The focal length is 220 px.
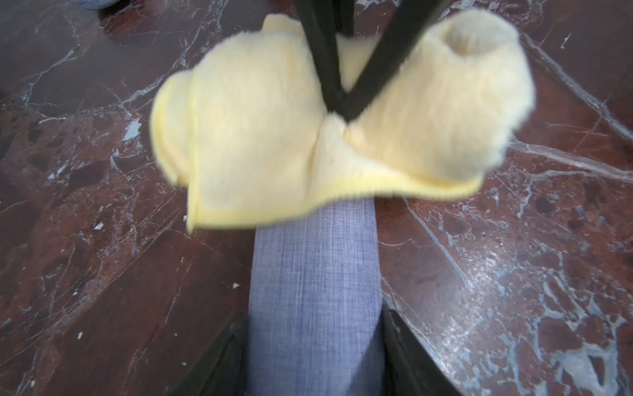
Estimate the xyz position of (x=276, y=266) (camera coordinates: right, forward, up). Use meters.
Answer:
(-0.016, 0.092, -0.027)

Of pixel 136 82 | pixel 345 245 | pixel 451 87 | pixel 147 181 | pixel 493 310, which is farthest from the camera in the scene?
pixel 136 82

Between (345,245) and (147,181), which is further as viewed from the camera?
(147,181)

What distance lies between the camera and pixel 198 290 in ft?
0.44

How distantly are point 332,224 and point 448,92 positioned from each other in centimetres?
5.9

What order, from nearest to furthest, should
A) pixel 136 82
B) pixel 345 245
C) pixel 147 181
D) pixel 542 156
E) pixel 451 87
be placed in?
pixel 451 87, pixel 345 245, pixel 542 156, pixel 147 181, pixel 136 82

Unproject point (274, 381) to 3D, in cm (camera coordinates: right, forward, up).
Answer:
(-1.4, 7.8, -6.1)

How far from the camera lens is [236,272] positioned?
0.14m

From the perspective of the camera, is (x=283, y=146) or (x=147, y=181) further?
(x=147, y=181)

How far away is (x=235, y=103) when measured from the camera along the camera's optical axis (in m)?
0.10

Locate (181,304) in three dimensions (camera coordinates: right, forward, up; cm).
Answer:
(-8.0, 13.3, -6.0)

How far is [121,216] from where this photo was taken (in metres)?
0.16

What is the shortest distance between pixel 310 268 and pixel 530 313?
0.376 ft

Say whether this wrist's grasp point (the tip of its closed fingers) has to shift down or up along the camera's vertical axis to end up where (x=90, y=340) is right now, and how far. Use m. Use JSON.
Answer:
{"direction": "down", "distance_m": 0.029}

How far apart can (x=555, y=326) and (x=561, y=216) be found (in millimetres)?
56

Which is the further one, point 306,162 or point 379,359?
point 306,162

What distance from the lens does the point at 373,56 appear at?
0.264 feet

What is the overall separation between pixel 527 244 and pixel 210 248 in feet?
0.61

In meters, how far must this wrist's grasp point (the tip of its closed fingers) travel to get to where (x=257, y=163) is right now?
0.07

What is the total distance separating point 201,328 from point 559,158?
0.767ft

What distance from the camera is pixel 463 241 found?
12.6cm

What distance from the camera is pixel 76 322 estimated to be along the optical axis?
137 mm

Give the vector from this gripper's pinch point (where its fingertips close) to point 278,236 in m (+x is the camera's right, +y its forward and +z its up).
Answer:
(-0.016, 0.001, 0.034)

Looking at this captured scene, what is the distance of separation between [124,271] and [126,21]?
26.8 cm

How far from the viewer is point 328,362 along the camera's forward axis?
3.07 inches

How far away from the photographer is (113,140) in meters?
0.19

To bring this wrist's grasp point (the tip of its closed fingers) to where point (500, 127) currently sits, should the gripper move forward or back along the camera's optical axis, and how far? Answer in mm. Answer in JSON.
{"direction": "back", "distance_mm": 33}
